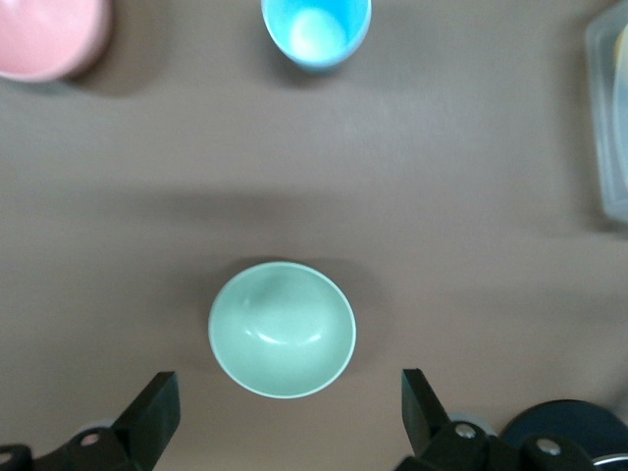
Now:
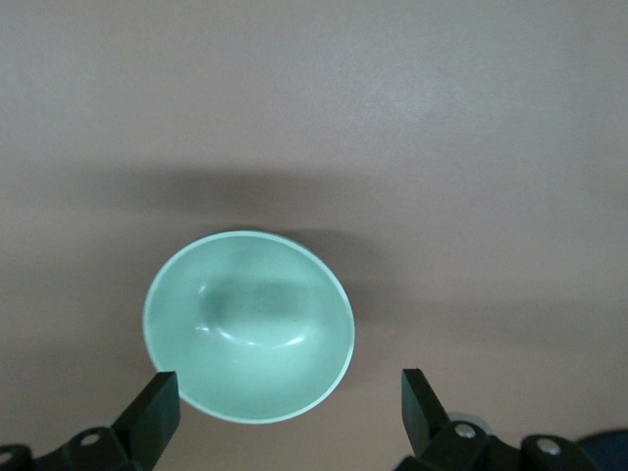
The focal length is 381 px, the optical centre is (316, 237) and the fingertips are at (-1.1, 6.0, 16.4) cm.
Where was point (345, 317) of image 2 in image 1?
[349, 321]
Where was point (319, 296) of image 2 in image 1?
[328, 305]
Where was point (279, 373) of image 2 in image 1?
[301, 363]
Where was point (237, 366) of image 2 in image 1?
[272, 359]
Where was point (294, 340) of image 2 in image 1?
[312, 339]
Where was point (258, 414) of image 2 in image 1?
[287, 392]
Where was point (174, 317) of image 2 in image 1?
[227, 324]
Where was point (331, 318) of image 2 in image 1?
[338, 322]
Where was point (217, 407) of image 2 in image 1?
[258, 387]
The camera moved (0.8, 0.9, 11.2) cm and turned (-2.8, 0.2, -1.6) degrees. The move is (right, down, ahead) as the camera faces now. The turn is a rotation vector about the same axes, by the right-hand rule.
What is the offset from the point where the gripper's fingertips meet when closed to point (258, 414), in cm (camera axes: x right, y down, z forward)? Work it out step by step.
In image 1: (287, 392)
Lens distortion: small
With the camera's turn undone = (287, 392) rotated by (2.8, -0.2, 1.6) degrees = (282, 370)
Disparity in y = 370 - 414 = -44 px
Pixels from centre = 370 - 237 = 133 px
Depth = (focal length * move down - pixels from centre * move ahead) / disparity = (381 * 0.9 - 133 * 11.2) / (-44) = (342.9 - 1489.6) / (-44) = -1146.7 / (-44) = 26.1 cm
Right of the camera ~ -4.0 cm
Down from the camera ~ 12.3 cm
From the fingertips = (right, down, depth) - fingertips = (-4.0, 12.3, 26.1) - (-1.1, 6.0, 16.4) = (-2.9, 6.3, 9.7) cm
Between the fingers? no
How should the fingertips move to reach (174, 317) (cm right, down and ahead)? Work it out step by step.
In image 1: (227, 324)
Lens distortion: small
With the camera's turn undone = (227, 324) rotated by (2.8, -0.2, 1.6) degrees = (224, 302)
Disparity in x = 224 - 174 = 50 px
Pixels from centre = 224 - 316 = -92 px
Depth = (focal length * move right - pixels from centre * move ahead) / disparity = (381 * 0.8 - (-92) * 11.2) / 50 = (304.8 - (-1030.4)) / 50 = 1335.2 / 50 = 26.7 cm
Right of the camera = (x - centre x) * depth / focal length = (174 - 316) * 26.7 / 381 = -10.0 cm
Down from the camera = (y - centre y) * depth / focal length = (317 - 237) * 26.7 / 381 = 5.6 cm
From the fingertips = (right, down, depth) - fingertips = (-10.0, 5.6, 26.7) - (-1.1, 6.0, 16.4) = (-8.9, -0.4, 10.3) cm
Between the fingers? no
